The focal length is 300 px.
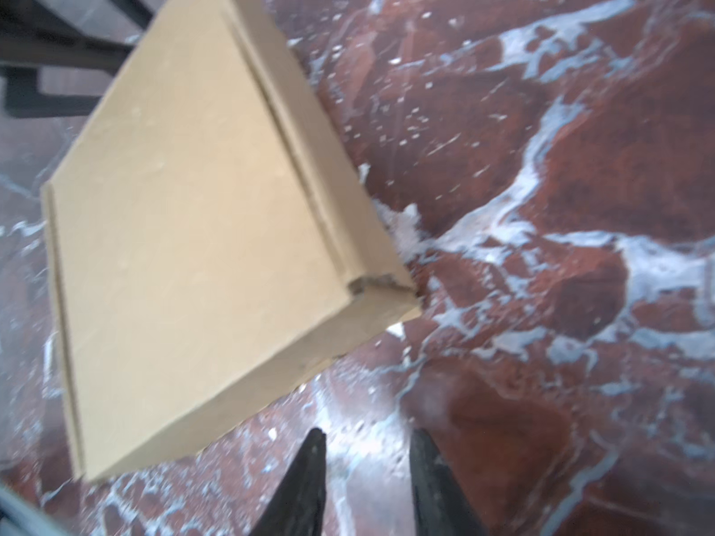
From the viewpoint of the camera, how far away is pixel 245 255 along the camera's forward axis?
9.8cm

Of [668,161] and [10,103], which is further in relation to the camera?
[10,103]

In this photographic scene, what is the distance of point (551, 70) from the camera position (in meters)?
0.107

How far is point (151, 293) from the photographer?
12.0 centimetres

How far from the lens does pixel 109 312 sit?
0.434 ft

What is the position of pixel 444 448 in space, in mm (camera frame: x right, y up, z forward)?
(32, -62, 110)

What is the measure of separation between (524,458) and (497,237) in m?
0.070

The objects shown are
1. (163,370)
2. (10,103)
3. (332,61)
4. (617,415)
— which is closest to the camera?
(617,415)

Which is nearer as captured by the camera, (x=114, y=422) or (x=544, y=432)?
(x=544, y=432)

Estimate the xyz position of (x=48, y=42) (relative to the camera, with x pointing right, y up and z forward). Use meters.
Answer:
(-0.127, 0.087, 0.127)

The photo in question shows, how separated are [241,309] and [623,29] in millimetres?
152

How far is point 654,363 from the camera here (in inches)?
3.39

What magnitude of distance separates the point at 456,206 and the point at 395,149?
0.121ft

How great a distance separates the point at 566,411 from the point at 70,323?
0.212 m

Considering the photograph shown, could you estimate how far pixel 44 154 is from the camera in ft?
1.044

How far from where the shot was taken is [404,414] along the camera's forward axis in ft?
0.387

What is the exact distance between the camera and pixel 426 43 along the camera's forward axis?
5.15 inches

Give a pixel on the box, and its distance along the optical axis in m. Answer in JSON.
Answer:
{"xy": [187, 232], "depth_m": 0.113}
